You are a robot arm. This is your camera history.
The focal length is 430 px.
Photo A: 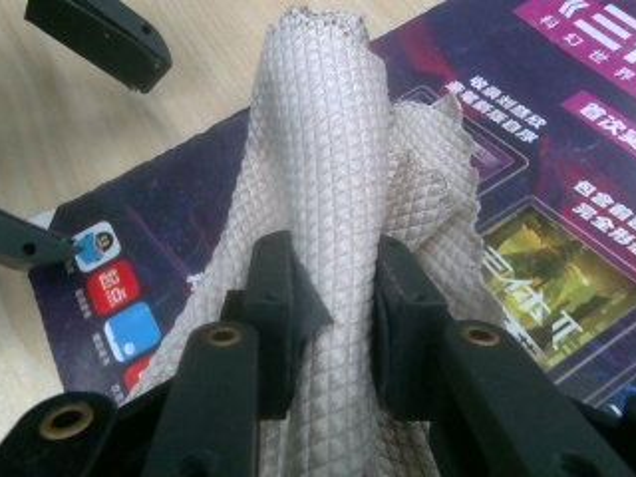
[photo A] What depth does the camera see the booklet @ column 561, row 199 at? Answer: That's 0.126 m.
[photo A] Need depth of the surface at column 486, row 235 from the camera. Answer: Around 0.122 m.
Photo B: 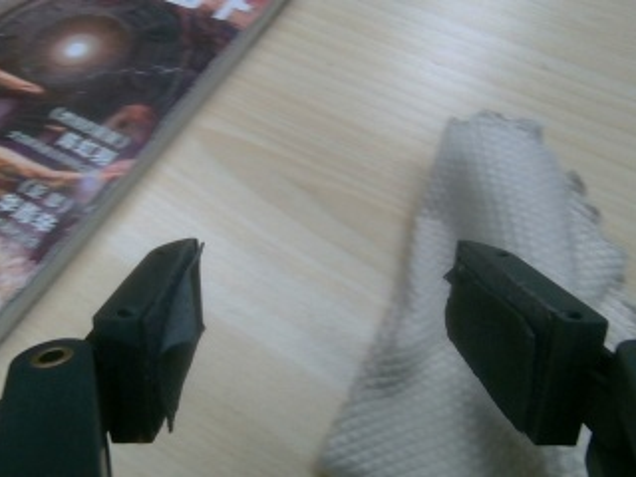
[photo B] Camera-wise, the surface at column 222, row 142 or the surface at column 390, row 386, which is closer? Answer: That would be the surface at column 390, row 386.
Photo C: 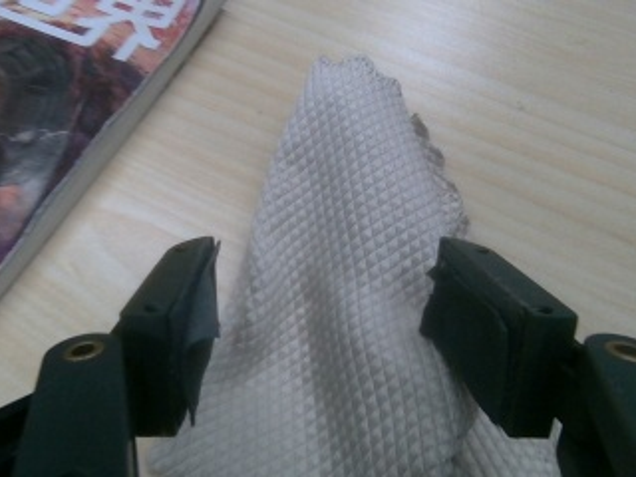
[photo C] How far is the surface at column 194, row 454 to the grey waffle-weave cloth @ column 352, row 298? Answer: About 0.049 m.
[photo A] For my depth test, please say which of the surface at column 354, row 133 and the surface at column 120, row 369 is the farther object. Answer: It's the surface at column 120, row 369.
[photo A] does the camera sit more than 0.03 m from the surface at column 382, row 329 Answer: yep
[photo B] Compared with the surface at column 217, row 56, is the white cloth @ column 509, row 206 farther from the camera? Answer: nope
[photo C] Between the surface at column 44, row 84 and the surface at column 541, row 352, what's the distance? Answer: 0.178 m or so.
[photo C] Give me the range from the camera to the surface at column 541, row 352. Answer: About 0.071 m from the camera.
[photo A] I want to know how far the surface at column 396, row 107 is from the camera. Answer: About 0.119 m.
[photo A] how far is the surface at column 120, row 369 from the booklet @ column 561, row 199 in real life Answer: Around 0.128 m, point to point.
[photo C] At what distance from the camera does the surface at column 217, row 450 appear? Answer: About 0.091 m.
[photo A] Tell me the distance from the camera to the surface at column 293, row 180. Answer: 0.089 m.
